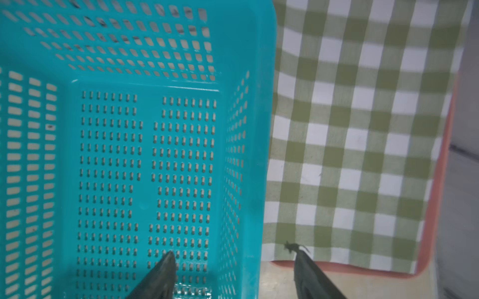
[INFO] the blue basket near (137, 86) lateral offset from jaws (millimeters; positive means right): -123
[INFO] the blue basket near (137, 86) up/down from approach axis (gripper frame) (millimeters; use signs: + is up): 70
